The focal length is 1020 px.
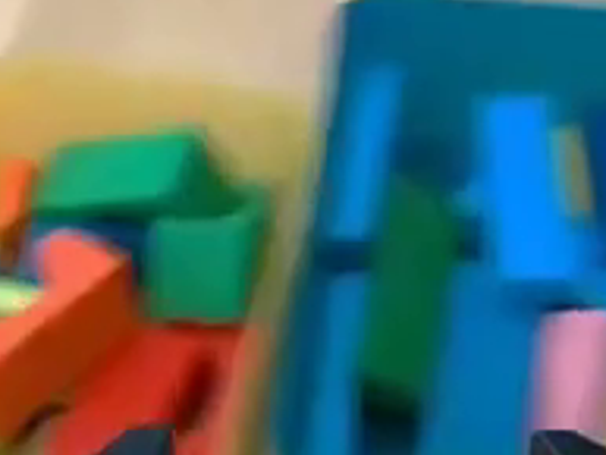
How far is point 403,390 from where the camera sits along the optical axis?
0.31 m

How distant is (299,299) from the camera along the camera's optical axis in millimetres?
306

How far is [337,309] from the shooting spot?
334 mm

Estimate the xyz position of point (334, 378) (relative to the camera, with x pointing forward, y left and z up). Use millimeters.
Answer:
(320, -9, -48)

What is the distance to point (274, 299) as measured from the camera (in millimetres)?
297

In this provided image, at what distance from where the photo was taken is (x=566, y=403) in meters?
0.30

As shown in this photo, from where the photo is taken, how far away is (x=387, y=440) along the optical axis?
319mm

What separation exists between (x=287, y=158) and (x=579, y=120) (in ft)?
0.37

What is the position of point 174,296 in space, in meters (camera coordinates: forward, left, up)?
(0.319, 0.041, -0.022)

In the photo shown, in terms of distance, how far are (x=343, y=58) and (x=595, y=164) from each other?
0.10 metres

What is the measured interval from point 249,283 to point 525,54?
0.14 m

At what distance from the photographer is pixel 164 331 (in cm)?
32.1

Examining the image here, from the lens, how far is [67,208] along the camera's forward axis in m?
0.34

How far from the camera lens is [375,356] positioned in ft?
1.02

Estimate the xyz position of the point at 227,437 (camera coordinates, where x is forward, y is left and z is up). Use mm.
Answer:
(300, 23, -63)

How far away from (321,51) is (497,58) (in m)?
0.09
